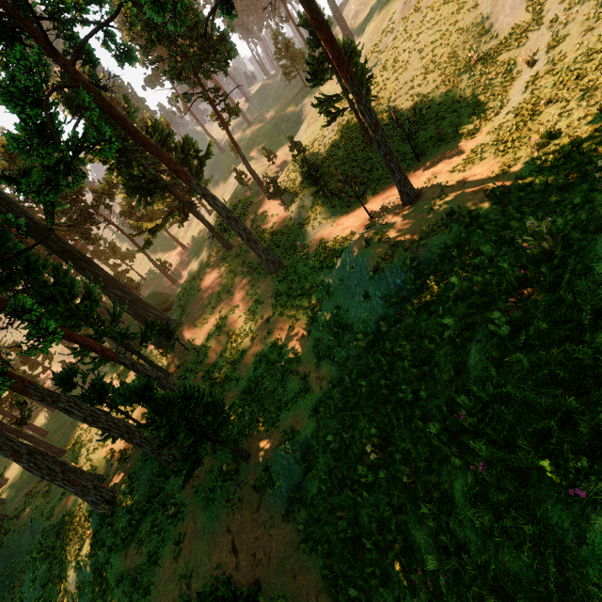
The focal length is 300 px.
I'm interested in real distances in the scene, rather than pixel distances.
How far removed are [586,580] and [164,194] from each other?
33825 millimetres

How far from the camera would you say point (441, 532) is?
16.7 feet

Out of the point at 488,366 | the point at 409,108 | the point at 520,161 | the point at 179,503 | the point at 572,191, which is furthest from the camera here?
the point at 409,108

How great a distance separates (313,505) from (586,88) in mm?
17007

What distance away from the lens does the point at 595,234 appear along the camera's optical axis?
15.5 feet

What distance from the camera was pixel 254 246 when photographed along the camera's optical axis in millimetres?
22969

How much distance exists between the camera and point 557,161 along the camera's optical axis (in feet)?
31.4

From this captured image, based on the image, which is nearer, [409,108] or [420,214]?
[420,214]

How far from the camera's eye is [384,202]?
17359 millimetres

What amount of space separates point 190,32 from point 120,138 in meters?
10.6

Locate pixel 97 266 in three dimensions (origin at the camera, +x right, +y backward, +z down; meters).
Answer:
(-16.28, -24.06, -2.74)

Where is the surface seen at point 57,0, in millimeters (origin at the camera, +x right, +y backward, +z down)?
(-13102, -16219, -16193)

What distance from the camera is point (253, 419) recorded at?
14453 millimetres

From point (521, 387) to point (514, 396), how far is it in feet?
0.71

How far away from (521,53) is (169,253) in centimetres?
5782

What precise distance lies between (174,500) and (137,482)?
117 inches

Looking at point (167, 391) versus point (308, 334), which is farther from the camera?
point (308, 334)

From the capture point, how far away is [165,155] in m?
19.0

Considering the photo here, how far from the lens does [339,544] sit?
9.08 meters

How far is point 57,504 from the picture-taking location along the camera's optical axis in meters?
20.2

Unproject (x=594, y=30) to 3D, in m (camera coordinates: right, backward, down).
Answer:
(11.37, -11.68, -10.49)

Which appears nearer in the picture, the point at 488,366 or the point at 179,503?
the point at 488,366

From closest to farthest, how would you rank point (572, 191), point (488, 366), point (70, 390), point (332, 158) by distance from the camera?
point (488, 366)
point (572, 191)
point (70, 390)
point (332, 158)
